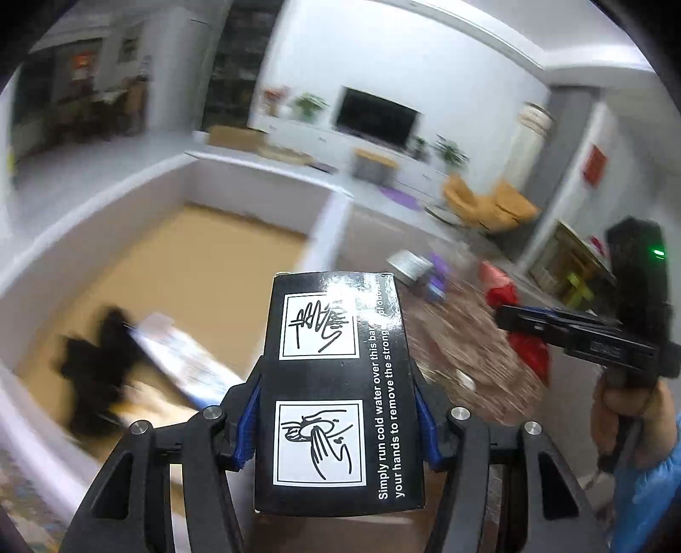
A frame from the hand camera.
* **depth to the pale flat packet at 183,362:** 21.7cm
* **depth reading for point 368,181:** 276.0cm
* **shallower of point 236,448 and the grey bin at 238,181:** point 236,448
